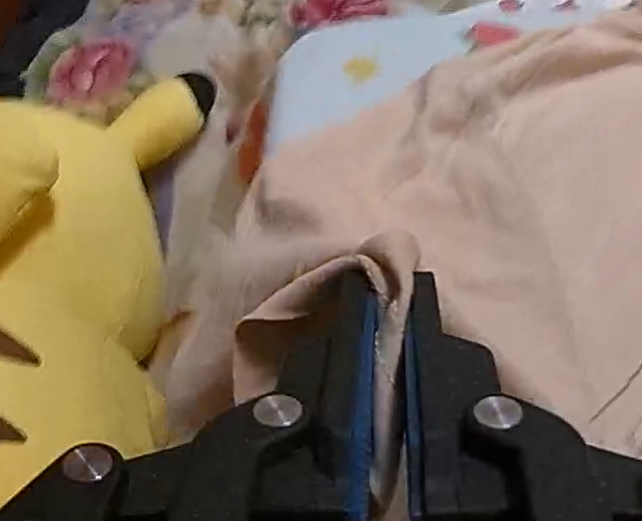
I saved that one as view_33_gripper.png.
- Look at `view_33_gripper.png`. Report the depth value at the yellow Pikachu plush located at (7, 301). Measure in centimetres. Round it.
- ~35 centimeters
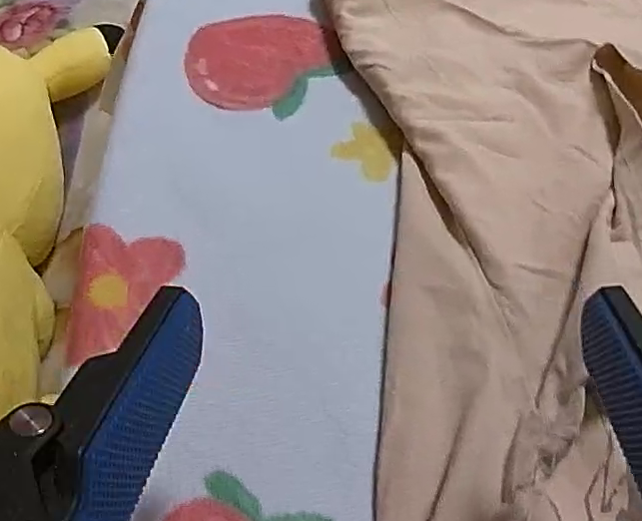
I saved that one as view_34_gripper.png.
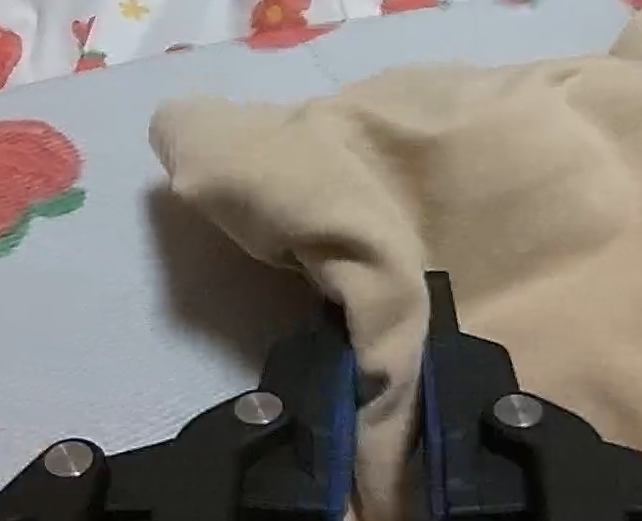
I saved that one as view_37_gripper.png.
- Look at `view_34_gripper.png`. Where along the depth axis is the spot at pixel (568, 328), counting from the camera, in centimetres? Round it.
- ~18 centimeters
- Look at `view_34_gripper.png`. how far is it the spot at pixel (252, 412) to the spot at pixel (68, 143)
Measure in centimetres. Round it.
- ~46 centimeters
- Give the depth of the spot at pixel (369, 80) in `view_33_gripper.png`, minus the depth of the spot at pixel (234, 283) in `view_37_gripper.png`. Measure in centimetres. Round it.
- 14 centimeters
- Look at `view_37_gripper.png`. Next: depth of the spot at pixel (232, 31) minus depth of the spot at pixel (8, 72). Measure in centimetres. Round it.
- ~8 centimeters
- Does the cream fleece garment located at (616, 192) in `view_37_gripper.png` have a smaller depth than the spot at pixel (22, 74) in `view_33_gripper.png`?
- yes
